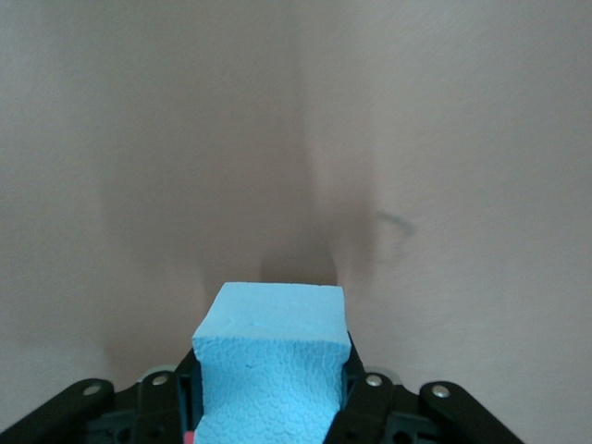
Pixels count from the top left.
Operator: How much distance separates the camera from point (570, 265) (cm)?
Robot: about 17.1 cm
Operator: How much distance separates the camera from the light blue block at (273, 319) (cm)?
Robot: about 14.5 cm
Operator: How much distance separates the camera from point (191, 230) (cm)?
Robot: about 19.6 cm
